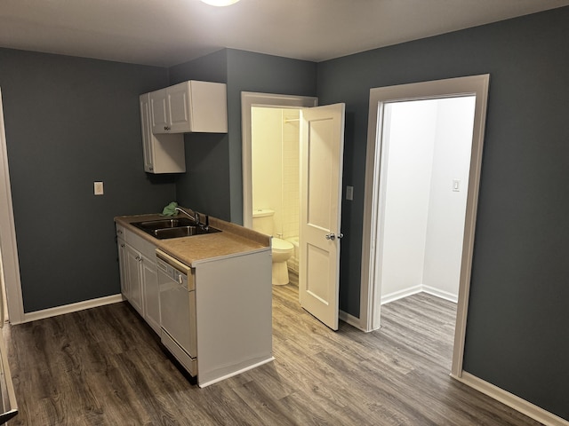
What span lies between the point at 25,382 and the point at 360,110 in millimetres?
3083

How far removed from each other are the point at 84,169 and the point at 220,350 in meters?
2.13

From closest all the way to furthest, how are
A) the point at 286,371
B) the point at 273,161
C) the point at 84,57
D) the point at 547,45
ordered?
the point at 547,45 → the point at 286,371 → the point at 84,57 → the point at 273,161

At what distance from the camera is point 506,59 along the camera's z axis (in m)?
2.24

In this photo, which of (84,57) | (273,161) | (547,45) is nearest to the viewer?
(547,45)

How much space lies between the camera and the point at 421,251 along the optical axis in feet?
13.9

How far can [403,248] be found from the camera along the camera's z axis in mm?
4051

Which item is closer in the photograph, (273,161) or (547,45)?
(547,45)

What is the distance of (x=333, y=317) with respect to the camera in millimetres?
3352

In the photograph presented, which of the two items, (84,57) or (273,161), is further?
(273,161)

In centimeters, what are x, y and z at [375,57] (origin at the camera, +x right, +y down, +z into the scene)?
(69, -118, 298)

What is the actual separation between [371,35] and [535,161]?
1.28 m

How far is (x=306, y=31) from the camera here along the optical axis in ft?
8.23

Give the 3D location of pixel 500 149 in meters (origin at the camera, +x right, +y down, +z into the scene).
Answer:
(1.26, -0.37, 2.32)

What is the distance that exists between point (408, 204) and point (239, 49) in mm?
2187

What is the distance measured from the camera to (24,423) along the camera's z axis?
2260 millimetres

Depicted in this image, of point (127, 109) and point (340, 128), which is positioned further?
point (127, 109)

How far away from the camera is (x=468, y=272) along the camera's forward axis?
253 cm

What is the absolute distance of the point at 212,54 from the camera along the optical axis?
310 cm

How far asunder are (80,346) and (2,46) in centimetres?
241

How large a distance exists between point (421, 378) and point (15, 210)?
3.45 meters

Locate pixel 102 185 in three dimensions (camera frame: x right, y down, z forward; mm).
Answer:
(-1698, -261, 3699)

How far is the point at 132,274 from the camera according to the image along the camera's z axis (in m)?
3.56
